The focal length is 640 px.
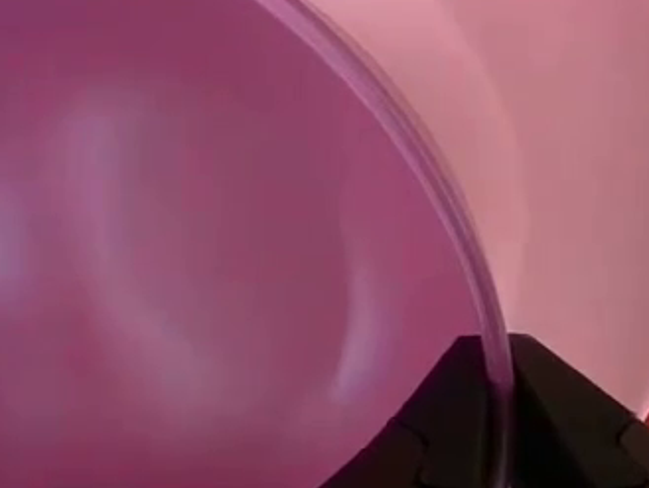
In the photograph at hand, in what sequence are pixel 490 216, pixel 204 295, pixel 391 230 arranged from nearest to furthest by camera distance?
pixel 391 230 → pixel 204 295 → pixel 490 216

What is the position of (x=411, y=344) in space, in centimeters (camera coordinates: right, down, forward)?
(1.7, 2.0, 12.3)

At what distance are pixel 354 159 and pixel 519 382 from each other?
52mm

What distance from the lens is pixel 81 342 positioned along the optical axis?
0.490 ft

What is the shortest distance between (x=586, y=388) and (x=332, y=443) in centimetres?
7.0

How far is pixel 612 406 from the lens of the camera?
2.90 inches

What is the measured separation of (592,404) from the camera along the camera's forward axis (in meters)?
0.074

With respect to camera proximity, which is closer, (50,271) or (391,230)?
(391,230)

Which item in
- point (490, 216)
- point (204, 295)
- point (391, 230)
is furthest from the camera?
point (490, 216)

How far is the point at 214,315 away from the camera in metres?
0.143

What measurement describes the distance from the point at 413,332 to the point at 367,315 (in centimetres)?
1.1

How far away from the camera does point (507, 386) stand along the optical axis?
8.5 centimetres

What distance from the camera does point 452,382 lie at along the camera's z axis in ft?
0.278

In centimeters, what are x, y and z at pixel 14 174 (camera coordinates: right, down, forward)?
(-6.2, -1.4, 14.0)

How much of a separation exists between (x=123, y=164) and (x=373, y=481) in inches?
3.80

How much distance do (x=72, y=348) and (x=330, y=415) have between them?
0.060 meters

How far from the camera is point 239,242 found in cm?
13.6

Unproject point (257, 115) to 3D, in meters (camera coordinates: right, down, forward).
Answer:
(-0.012, -0.024, 0.123)

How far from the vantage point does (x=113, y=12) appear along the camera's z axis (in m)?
0.117

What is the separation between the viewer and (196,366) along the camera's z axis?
14.7 cm

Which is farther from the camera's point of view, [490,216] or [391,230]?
[490,216]

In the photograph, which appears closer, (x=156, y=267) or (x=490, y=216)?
(x=156, y=267)

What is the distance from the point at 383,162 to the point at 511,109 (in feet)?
0.205
